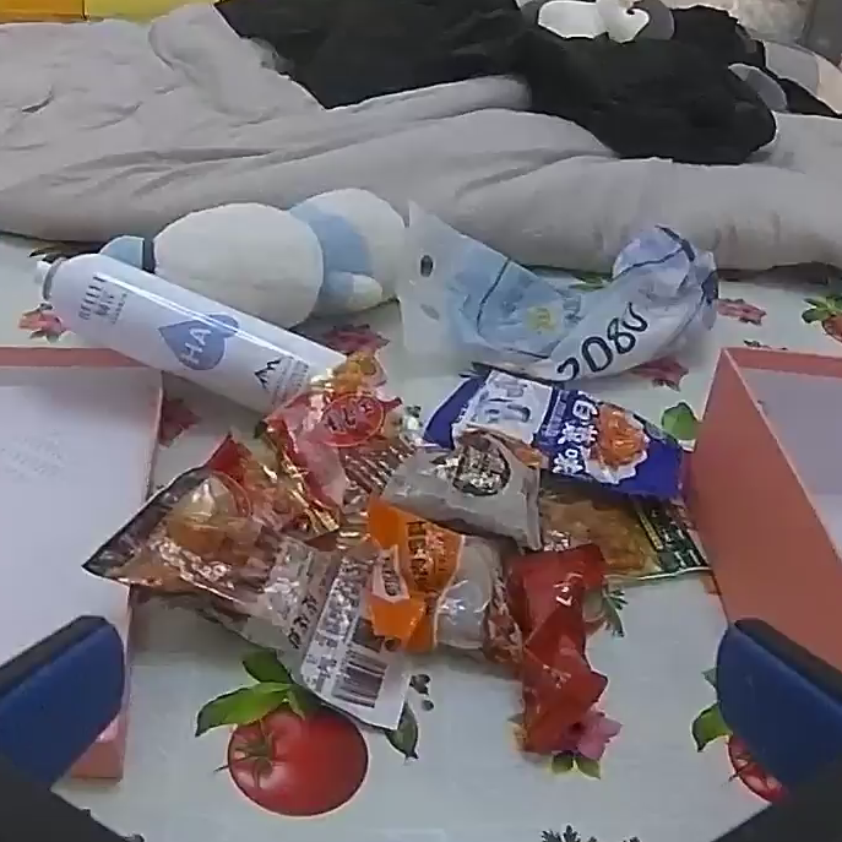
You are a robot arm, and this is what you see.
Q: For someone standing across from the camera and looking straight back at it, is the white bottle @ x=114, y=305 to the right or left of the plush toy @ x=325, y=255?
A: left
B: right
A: B: right
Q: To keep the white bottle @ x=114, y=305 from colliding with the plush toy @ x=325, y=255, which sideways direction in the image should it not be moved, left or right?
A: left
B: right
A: B: right
